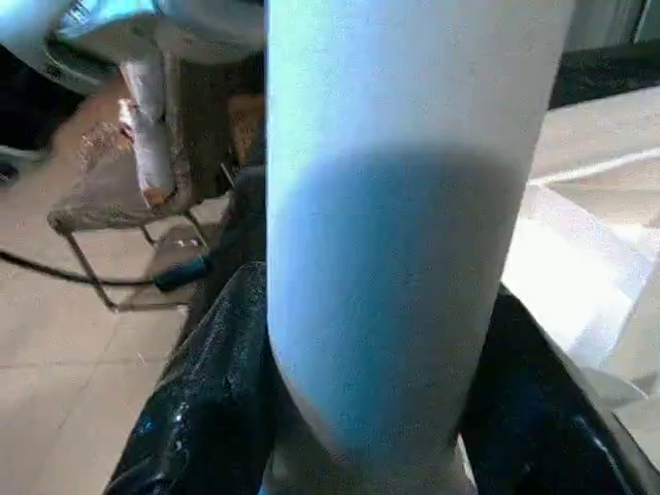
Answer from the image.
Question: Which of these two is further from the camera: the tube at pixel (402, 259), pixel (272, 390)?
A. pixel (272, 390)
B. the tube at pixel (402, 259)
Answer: A.

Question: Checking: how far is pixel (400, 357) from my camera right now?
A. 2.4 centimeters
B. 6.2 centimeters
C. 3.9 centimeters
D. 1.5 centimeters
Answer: B.

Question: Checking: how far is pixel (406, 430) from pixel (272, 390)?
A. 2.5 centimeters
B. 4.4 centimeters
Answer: A.

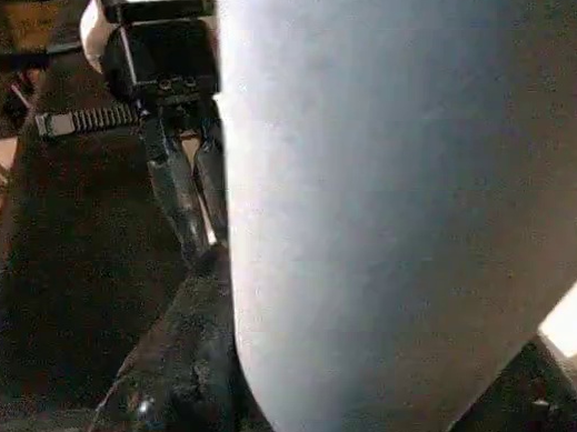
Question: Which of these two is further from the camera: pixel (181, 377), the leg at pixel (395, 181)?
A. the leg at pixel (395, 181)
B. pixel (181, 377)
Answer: B.

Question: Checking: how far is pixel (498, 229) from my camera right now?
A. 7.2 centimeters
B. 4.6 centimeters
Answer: B.

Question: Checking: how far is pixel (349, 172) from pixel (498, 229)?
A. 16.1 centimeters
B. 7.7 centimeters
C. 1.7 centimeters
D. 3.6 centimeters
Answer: C.

